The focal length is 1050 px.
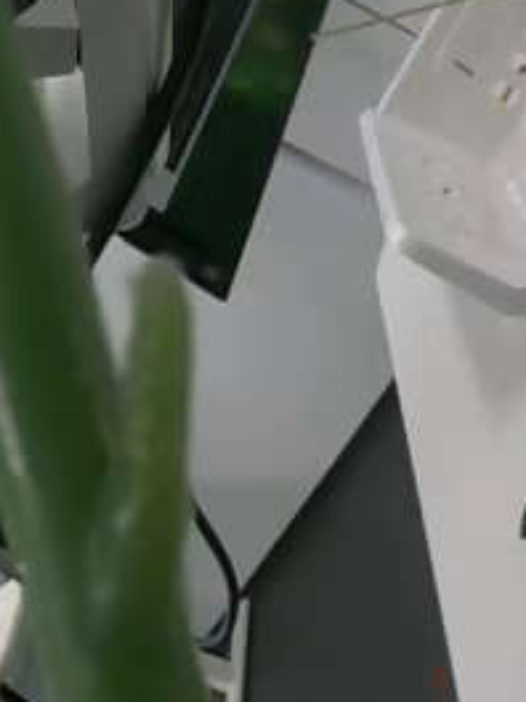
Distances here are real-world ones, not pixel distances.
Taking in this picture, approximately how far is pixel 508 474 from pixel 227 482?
2.549 metres

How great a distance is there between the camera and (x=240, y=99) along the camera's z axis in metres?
1.771

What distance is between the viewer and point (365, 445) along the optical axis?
298.8cm

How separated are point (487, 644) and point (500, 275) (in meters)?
0.218

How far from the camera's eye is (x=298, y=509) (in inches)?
126.18

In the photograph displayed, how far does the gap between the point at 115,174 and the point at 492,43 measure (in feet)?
1.979

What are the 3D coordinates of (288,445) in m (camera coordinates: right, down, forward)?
(0.077, 0.275, 3.083)

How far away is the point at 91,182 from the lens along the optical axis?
0.921 feet

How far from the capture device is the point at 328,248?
2748 millimetres

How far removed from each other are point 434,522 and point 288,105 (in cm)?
126.6

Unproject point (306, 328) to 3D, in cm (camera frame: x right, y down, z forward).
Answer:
(12.3, -6.4, 287.9)

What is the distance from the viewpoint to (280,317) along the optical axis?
2858 millimetres

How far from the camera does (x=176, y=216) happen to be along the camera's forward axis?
1.501 m

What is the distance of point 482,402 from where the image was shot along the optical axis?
708 mm

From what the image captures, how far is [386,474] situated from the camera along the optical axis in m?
2.749

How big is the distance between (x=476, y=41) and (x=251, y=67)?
1.091 metres

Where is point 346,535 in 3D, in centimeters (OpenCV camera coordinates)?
(22.8, 49.6, 283.2)

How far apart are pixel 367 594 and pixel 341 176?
3.346 feet
